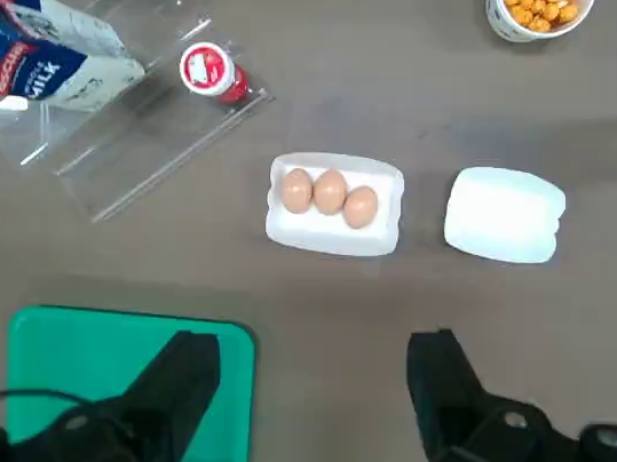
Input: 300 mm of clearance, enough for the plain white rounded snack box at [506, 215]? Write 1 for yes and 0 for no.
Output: 1
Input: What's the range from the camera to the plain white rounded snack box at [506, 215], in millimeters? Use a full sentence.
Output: The camera is separated from the plain white rounded snack box at [506, 215] by 582 mm.
